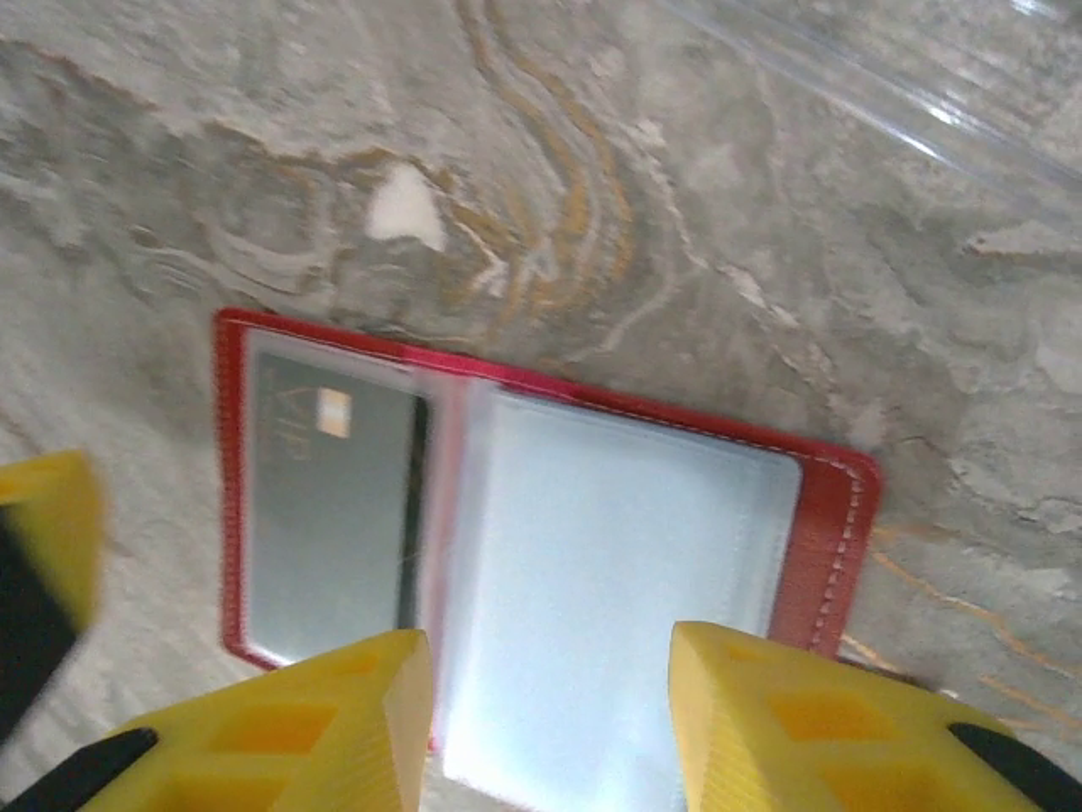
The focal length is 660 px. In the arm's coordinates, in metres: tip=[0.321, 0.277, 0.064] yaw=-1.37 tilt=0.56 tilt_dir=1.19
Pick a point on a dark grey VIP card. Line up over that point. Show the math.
Dark grey VIP card: at (335, 440)
Spot straight below the gripper: (650, 554)
Gap right in the picture ≈ -0.079 m
Gap up in the picture ≈ 0.018 m
Picture right, in the arm's axes = (cos(yaw), sin(yaw)) = (cos(-1.37), sin(-1.37)) = (0.199, -0.980)
Picture up, in the arm's axes = (-sin(yaw), cos(yaw)) = (0.980, 0.199)
Move = gap right × picture right + gap up × picture up = -0.079 × (0.199, -0.980) + 0.018 × (0.980, 0.199) = (0.002, 0.081) m
Target = tip + move = (0.321, 0.277) + (0.002, 0.081) = (0.323, 0.358) m
Length of the move = √(0.002² + 0.081²) = 0.081 m
Lined up to begin with (within 0.02 m)? 0.081 ≥ 0.02, so no
